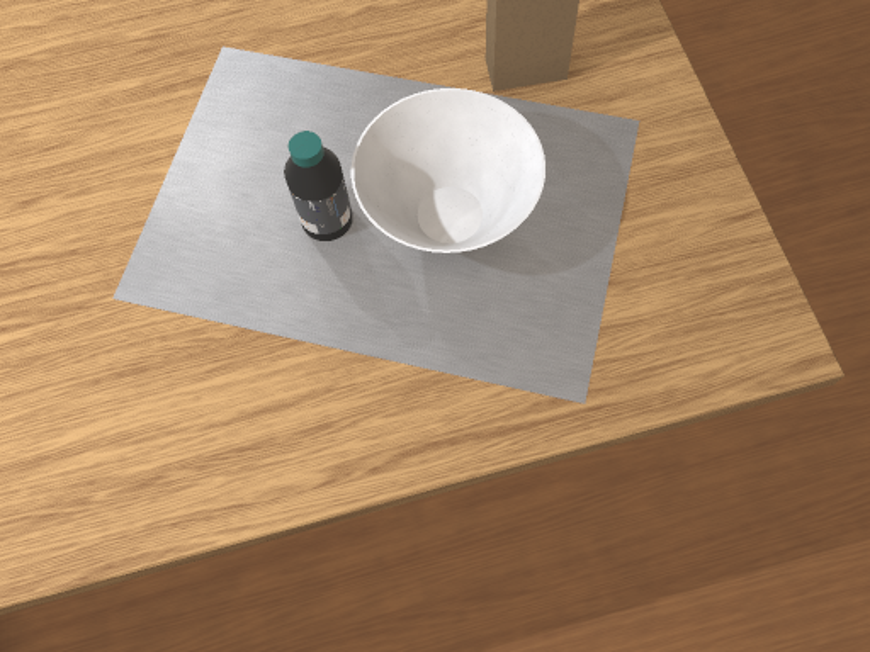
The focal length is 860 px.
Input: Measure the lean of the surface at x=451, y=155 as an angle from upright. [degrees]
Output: 34
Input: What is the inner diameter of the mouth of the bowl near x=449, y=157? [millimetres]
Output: 175
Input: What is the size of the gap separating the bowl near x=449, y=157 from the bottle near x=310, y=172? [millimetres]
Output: 10
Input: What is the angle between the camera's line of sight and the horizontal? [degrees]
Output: 67
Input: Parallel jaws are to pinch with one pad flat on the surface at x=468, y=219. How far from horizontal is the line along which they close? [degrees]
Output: 90
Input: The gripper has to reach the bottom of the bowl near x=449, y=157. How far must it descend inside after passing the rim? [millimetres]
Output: 86
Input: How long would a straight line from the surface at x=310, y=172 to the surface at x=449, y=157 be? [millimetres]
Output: 161
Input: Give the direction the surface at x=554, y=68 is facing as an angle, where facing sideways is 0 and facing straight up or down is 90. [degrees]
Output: 0
